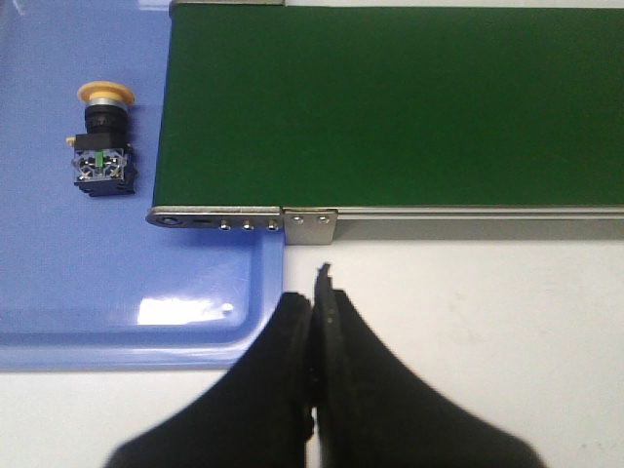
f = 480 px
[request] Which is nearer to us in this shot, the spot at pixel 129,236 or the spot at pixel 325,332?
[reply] spot at pixel 325,332
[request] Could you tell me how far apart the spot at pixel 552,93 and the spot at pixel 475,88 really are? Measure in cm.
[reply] 5.0
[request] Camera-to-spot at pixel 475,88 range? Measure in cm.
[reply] 31.5
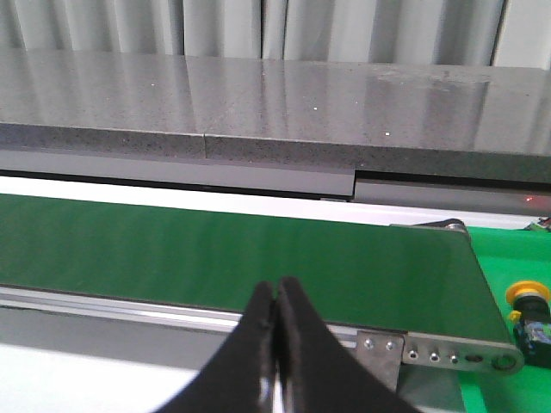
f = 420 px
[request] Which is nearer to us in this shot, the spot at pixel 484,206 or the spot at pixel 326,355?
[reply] spot at pixel 326,355
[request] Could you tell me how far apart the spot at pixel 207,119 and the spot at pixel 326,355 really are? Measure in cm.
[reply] 63.7
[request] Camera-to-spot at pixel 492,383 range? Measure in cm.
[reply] 35.2
